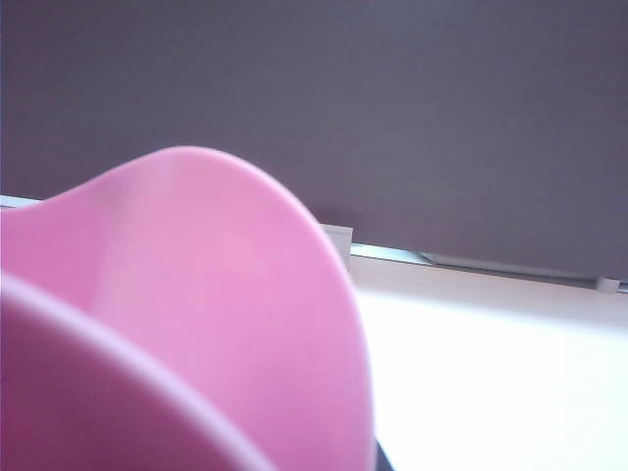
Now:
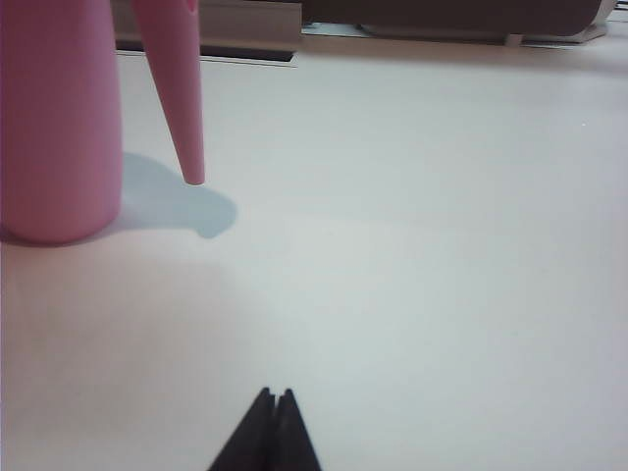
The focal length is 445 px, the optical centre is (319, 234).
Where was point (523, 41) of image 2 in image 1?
[619, 287]
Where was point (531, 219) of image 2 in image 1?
out of view
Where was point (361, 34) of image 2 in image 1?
[418, 261]
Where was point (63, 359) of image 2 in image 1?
out of view
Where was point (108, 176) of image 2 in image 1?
out of view
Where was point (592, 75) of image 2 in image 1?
out of view
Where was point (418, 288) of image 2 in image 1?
out of view
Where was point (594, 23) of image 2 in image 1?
out of view
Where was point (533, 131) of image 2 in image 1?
out of view
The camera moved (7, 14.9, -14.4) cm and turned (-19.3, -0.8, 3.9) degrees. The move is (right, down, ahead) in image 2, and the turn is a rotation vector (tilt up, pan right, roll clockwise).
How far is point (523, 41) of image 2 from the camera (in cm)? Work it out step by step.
Match in image 1: (619, 287)
Lens distortion: small
Corrected for the turn = (619, 287) rotated by (19.3, 0.8, -3.9) degrees = (634, 113)
Parallax in x = 634 - 523 = 111 px
Pixels from centre = 634 - 319 = 315 px
Depth = (focal length * move right - pixels from centre * move ahead) / parallax = (445 * 7 - 315 * (-14.4)) / 111 = (3115 - (-4536)) / 111 = 7651 / 111 = 68.9 cm
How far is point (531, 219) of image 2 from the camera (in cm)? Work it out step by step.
Match in image 1: out of view, so can't triangulate
Estimated depth ~ 35.1 cm
